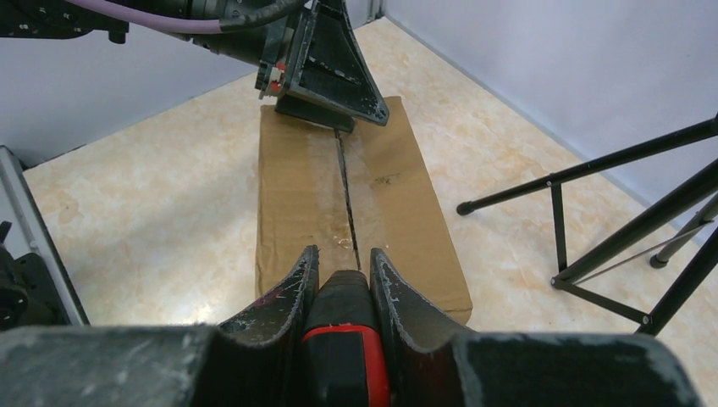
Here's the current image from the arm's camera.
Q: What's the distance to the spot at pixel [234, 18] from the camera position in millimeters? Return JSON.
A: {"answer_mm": 237}
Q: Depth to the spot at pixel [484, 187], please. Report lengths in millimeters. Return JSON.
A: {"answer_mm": 560}
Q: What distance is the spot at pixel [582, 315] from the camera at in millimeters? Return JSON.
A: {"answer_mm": 461}
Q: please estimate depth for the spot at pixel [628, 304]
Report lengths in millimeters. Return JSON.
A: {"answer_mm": 473}
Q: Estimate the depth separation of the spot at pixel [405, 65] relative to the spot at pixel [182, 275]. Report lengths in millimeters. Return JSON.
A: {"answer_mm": 250}
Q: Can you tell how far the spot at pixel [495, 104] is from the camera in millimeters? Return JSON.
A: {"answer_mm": 662}
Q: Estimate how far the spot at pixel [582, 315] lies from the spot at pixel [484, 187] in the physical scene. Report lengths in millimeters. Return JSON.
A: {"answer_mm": 215}
